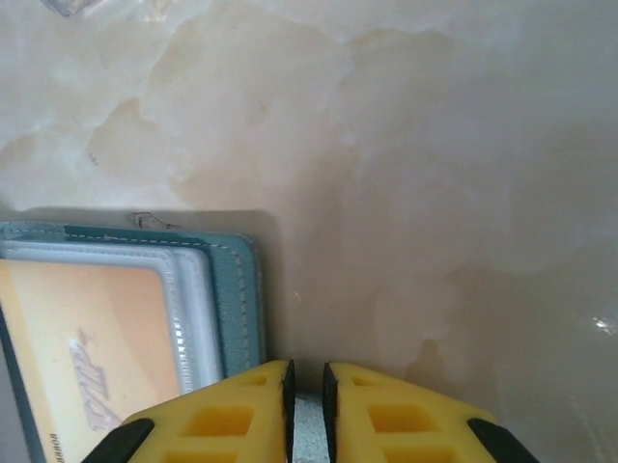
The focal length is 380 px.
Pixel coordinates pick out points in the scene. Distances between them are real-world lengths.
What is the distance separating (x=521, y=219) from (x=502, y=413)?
0.141ft

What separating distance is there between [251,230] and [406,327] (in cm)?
4.1

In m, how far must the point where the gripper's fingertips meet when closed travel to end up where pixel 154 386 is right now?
0.040

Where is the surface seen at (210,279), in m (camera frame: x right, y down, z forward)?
(-0.022, 0.010, 0.085)

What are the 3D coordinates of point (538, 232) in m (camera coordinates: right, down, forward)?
(0.043, -0.001, 0.071)

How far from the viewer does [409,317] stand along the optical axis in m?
0.083

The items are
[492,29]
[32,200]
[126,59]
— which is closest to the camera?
[492,29]

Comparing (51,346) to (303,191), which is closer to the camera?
(303,191)

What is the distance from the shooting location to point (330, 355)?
91 millimetres

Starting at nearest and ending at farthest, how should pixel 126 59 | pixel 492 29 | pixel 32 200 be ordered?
pixel 492 29 → pixel 126 59 → pixel 32 200

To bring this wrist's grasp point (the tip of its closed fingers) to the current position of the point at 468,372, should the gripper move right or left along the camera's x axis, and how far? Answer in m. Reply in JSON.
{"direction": "right", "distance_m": 0.034}

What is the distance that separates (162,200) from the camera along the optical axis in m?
0.095

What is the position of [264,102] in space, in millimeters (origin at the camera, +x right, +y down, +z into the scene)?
(-10, -28, 81)

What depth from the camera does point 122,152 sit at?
9.5 centimetres

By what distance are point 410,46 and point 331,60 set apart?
15 mm

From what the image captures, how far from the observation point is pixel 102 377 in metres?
0.100

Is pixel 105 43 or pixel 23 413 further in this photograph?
pixel 23 413

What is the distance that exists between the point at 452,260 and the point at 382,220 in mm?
16

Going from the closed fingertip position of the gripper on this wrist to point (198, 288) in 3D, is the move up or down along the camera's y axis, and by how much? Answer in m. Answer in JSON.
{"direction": "up", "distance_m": 0.023}

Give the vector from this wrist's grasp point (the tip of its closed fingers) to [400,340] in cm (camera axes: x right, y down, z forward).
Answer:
(2.0, -1.2, -0.9)

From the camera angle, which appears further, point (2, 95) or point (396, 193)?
point (2, 95)

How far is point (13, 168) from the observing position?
0.353ft

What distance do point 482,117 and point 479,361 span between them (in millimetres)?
50

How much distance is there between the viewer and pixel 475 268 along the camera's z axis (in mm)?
76

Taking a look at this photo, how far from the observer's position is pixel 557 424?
0.079 m

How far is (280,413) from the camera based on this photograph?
0.076 meters

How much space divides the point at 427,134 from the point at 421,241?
0.070 feet
